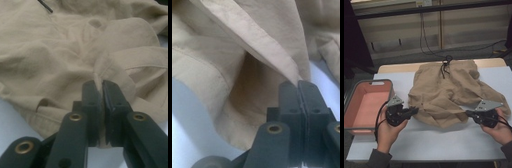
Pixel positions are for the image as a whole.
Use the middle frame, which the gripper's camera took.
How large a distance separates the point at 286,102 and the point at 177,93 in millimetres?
125

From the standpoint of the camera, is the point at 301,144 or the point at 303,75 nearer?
the point at 301,144

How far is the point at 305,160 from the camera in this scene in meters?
0.078

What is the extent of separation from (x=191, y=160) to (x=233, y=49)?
0.083 meters

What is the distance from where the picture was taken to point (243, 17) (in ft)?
0.338

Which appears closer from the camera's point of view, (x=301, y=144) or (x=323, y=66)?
(x=301, y=144)

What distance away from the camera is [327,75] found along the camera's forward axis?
0.191 meters

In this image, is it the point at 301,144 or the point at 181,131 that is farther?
the point at 181,131

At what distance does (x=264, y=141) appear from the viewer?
6.4 cm

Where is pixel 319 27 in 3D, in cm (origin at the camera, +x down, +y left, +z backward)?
(-5.9, -6.6, -20.0)

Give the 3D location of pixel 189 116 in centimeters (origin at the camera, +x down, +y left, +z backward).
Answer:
(2.6, 5.2, -16.6)

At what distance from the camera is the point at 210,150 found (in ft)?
0.489

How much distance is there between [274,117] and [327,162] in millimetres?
28

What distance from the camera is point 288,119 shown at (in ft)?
0.251

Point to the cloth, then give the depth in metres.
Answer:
(288, 63), 0.114 metres

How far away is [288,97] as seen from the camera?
0.089 meters

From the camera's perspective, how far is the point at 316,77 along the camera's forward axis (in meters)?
0.190

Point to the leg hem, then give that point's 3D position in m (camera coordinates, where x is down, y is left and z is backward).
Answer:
[198,66], at (-0.010, 0.033, -0.122)

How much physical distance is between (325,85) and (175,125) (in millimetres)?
133
